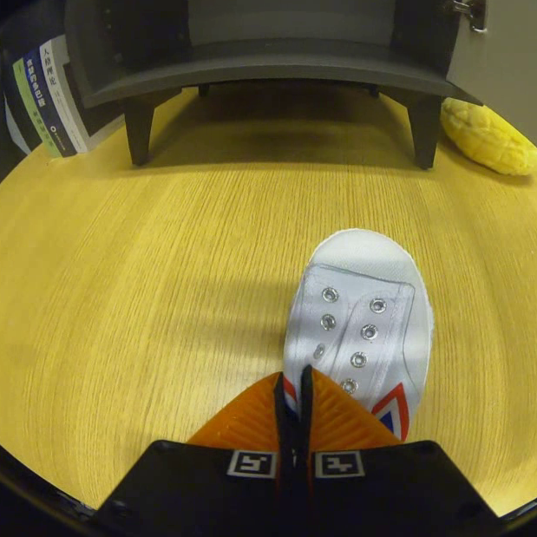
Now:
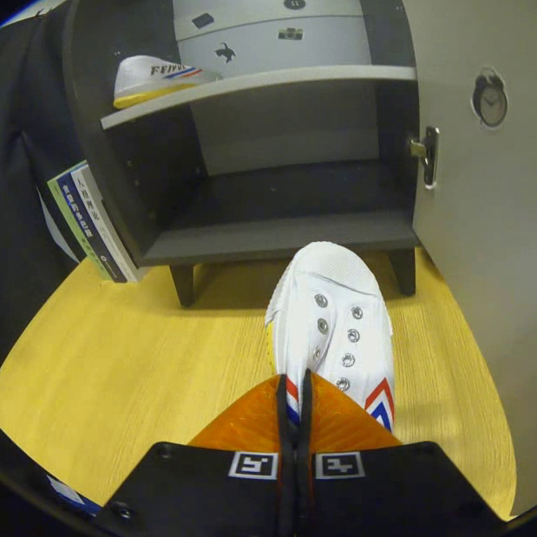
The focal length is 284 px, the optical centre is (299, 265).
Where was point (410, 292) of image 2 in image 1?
[426, 166]
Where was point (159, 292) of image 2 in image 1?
[110, 157]
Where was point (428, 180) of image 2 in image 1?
[476, 27]
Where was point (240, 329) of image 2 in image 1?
[204, 183]
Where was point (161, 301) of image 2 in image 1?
[110, 165]
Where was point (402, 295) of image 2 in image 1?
[416, 167]
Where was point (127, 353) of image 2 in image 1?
[57, 231]
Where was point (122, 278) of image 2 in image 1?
[71, 150]
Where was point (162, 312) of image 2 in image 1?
[108, 176]
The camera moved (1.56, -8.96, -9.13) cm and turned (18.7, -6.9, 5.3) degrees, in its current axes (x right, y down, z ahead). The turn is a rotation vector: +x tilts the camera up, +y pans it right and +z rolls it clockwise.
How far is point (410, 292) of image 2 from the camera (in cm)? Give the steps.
Same point in image 1: (426, 166)
Lens distortion: too large to triangulate
Depth by eye ~ 36.4 cm
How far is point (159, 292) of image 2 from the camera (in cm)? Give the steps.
Same point in image 1: (110, 157)
Lens distortion: too large to triangulate
Depth by eye ~ 43.7 cm
